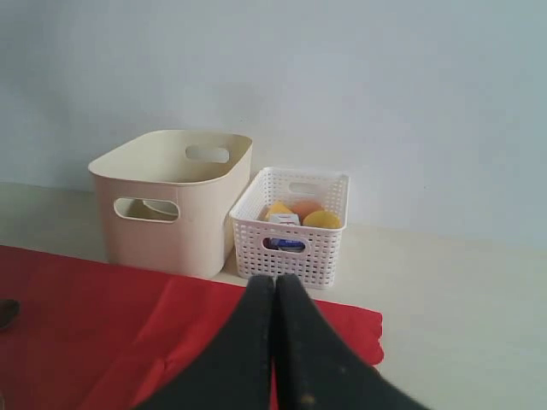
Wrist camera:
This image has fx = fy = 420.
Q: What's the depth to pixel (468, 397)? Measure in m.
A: about 0.393m
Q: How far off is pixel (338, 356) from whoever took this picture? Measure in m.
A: about 0.077m
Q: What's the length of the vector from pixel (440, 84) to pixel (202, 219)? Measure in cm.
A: about 38.4cm
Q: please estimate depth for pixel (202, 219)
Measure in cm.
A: about 50.2cm
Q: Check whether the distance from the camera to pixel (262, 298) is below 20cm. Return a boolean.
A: true
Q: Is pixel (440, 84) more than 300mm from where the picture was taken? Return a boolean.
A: true
